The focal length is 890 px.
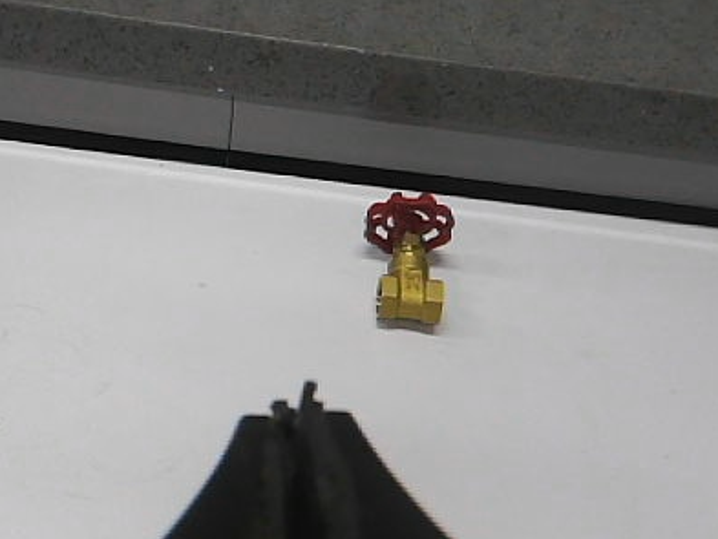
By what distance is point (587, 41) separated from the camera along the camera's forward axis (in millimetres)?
585

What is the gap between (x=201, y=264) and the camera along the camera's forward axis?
0.510 m

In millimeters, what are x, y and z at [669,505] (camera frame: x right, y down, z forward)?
(144, 109, 432)

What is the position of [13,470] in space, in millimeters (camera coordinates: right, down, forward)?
(-151, 88, 385)

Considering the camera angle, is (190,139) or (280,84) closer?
(280,84)

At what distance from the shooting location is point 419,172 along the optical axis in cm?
59.6

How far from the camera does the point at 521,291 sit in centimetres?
53.5

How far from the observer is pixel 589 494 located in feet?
1.407

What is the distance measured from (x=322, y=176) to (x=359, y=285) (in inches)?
4.39

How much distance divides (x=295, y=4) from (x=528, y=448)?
12.09 inches

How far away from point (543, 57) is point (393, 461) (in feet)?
0.896

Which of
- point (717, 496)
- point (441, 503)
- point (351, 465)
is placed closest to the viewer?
point (351, 465)

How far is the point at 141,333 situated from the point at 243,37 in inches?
7.35

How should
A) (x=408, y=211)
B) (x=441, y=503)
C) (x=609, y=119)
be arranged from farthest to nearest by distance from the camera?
(x=609, y=119) > (x=408, y=211) > (x=441, y=503)

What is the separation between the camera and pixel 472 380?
1.551ft

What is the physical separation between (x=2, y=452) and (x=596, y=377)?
0.302 metres

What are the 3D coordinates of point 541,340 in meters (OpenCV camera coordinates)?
(0.101, 0.039, 0.506)

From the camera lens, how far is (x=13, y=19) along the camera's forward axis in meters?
0.516

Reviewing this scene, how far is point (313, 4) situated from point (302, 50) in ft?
0.185

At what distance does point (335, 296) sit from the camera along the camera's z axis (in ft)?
1.662

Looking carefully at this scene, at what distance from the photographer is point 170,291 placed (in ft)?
1.600

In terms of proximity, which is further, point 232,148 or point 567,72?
point 232,148

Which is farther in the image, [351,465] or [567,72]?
[567,72]
